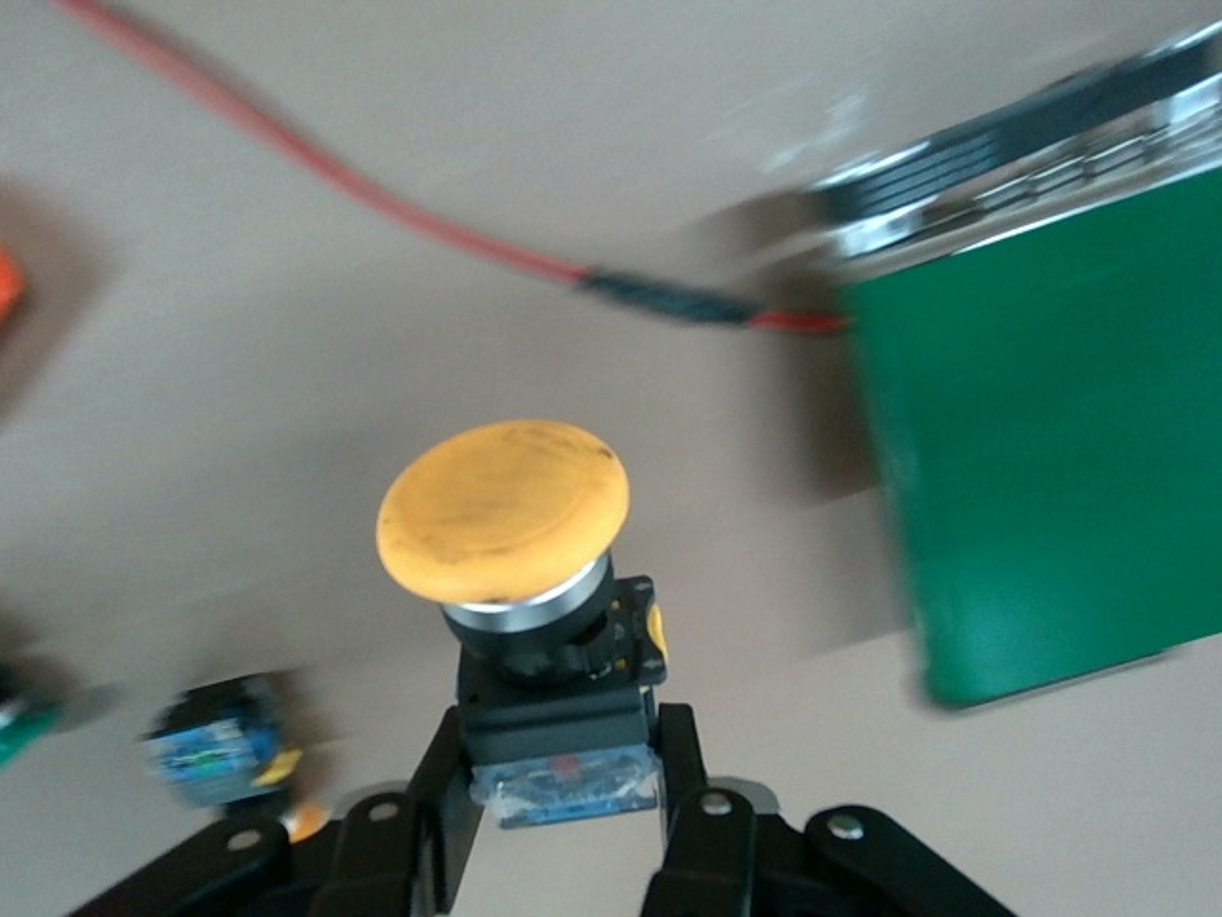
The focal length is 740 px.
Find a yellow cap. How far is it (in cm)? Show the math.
Position in the image: (506, 507)
Edges: (380, 511), (625, 511)
Size in pixels = 625 - 380 = 245 px
Physical size ~ 3.8 cm
Distance = focal length * physical size / size in pixels = 740 * 3.8 / 245 = 11.5 cm
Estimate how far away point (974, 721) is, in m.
0.342
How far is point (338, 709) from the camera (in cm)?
31.7
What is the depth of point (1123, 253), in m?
0.186
